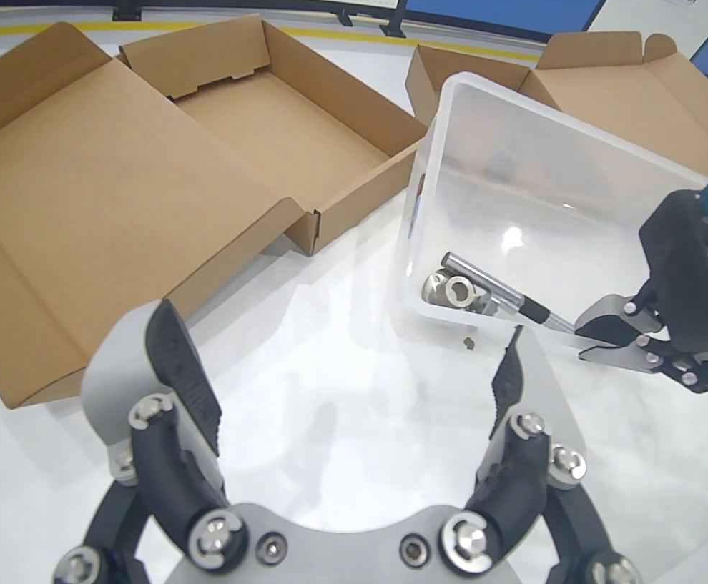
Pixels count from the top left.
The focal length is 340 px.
What's the camera depth reading for the point at (154, 561)?
Answer: About 20.4cm.
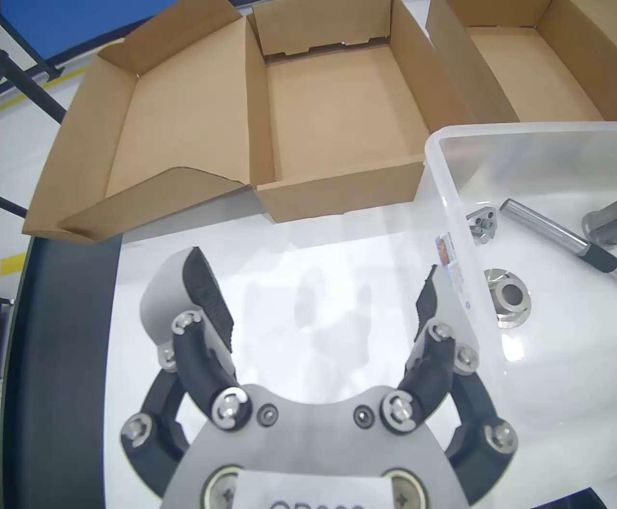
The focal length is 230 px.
What's the camera depth reading for the point at (72, 299)?
Answer: About 27.8cm.
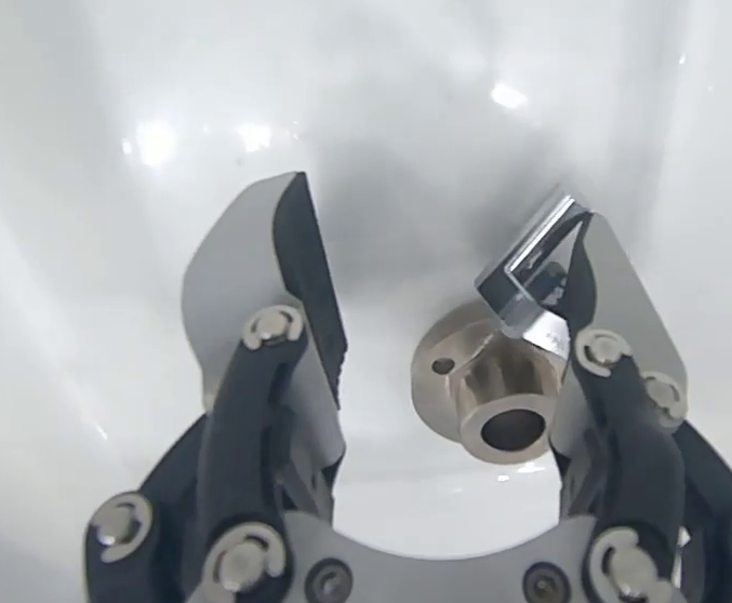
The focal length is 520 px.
What's the camera depth reading for the point at (51, 451)?
Answer: About 18.2cm.
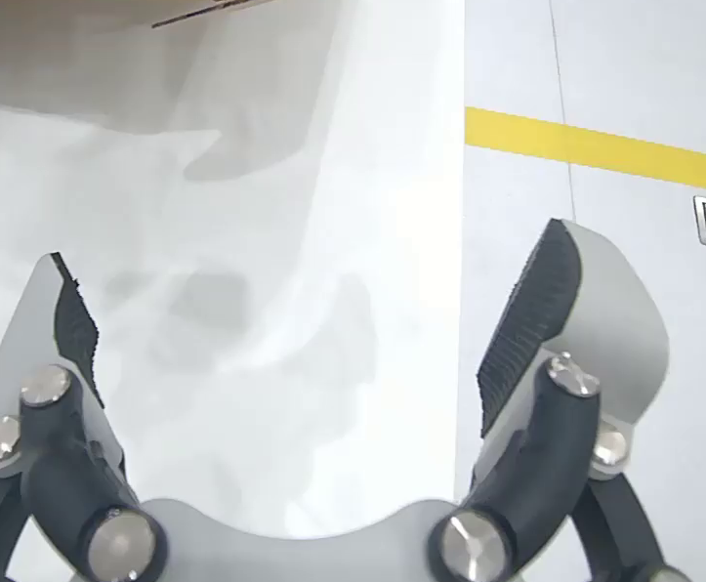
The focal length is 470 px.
What's the camera depth reading for the point at (493, 211)?
Answer: About 88.3cm.
